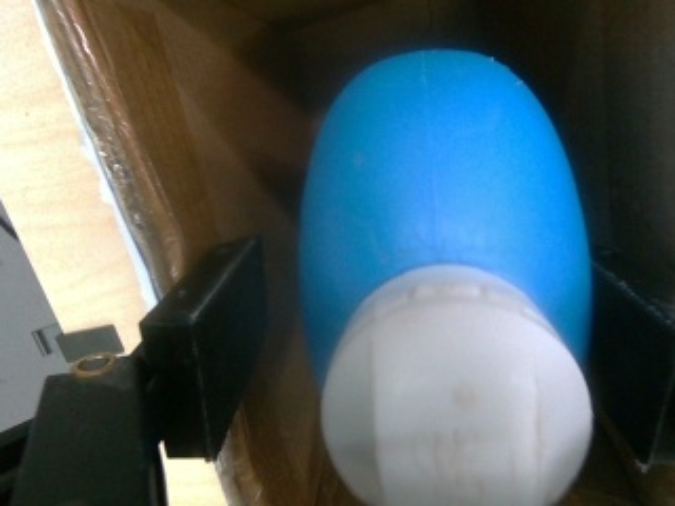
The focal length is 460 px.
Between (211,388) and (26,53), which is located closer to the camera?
(211,388)

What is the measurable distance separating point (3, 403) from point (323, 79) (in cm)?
129.0

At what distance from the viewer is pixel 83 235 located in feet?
0.949

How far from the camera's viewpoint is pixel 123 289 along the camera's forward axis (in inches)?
11.69

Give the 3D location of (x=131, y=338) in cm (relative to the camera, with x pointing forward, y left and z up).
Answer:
(30.7, 13.4, -5.6)

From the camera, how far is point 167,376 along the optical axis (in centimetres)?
7.1

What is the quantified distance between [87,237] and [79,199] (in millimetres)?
24

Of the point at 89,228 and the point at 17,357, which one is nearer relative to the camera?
the point at 89,228

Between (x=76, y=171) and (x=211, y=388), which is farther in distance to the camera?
(x=76, y=171)

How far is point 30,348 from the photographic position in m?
1.084

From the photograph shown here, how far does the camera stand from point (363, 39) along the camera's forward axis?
22.9 centimetres

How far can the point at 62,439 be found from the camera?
2.10 inches

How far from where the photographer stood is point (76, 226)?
0.945 feet

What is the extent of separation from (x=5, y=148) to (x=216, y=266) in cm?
26.9

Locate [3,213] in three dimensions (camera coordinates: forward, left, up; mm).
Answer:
(986, 693, 81)

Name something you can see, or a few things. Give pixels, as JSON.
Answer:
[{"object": "blue bottle", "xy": [448, 222]}, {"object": "white ribbed cap", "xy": [456, 405]}]

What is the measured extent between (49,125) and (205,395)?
263 millimetres

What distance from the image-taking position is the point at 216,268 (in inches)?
3.33
